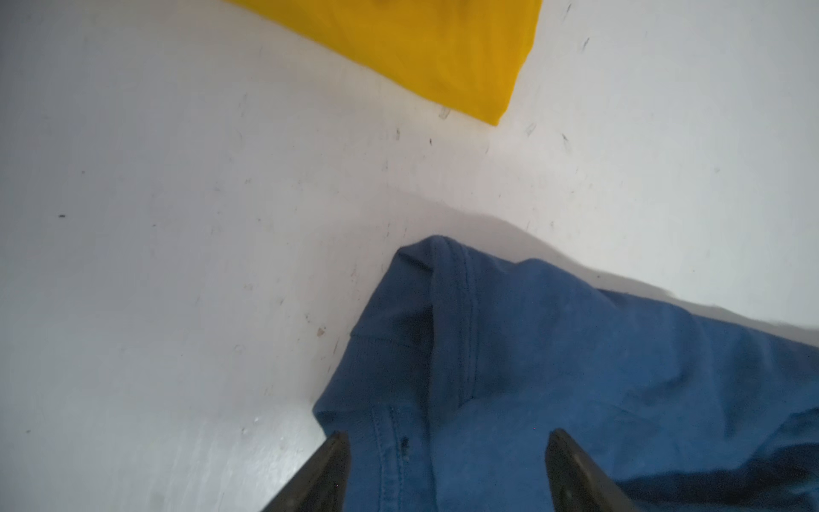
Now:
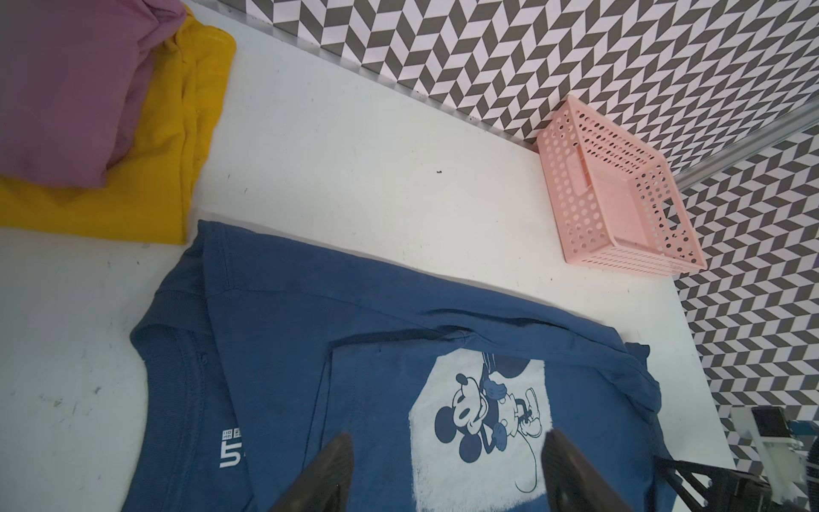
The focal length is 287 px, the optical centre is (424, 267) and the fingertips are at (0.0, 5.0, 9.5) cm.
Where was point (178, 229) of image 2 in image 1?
[495, 95]
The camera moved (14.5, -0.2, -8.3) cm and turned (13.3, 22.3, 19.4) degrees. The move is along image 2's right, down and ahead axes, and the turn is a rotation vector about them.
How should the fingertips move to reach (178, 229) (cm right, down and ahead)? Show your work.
Same point in image 1: (495, 95)
Lens distortion: small
Corrected for the turn = (495, 95) rotated by (-13.3, -22.3, -19.4) degrees = (336, 179)
Disparity in x = 336 - 178 = 158 px
Pixels from centre = 336 - 424 = -88 px
Depth = (focal length * move right - pixels from centre * move ahead) / disparity = (287 * 14.5 - (-88) * (-8.3)) / 158 = (4161.5 - 730.4) / 158 = 3431.1 / 158 = 21.7 cm
Right of the camera ≈ -18.7 cm
Down from the camera ≈ -2.7 cm
Offset = (right, down, depth) - fingertips = (-18.7, -2.7, 21.7) - (0.0, 5.0, 9.5) = (-18.7, -7.7, 12.2) cm
Between the fingers? no
